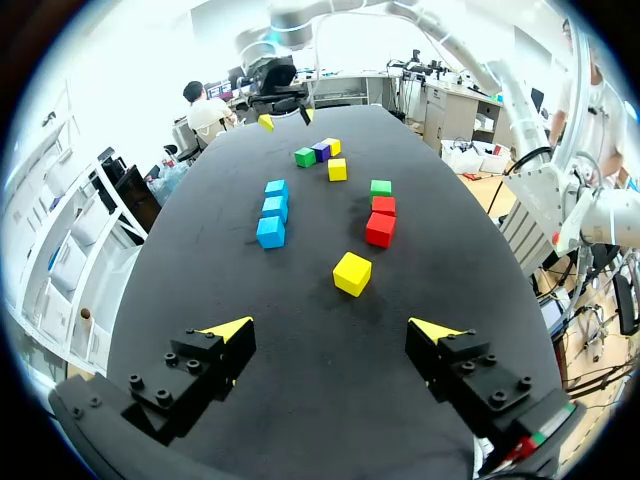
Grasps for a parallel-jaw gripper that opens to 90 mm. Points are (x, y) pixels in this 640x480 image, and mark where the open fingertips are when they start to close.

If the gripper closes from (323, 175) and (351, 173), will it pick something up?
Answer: Yes

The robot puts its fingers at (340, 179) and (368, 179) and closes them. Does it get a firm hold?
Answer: No

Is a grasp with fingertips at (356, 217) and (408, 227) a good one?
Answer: Yes

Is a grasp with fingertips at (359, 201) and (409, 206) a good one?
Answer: No

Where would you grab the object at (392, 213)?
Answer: [[362, 222], [402, 228]]

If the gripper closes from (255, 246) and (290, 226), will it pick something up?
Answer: Yes

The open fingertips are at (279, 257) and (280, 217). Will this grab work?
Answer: No

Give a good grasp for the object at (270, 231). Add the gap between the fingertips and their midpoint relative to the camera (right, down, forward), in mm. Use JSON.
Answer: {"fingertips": [[256, 239], [291, 233]], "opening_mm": 52, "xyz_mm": [-78, -11, 287]}

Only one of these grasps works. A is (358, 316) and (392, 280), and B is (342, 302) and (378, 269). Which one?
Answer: B

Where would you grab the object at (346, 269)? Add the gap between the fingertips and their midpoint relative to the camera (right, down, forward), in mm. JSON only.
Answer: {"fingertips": [[333, 268], [373, 289]], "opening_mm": 53, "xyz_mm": [26, 38, 233]}

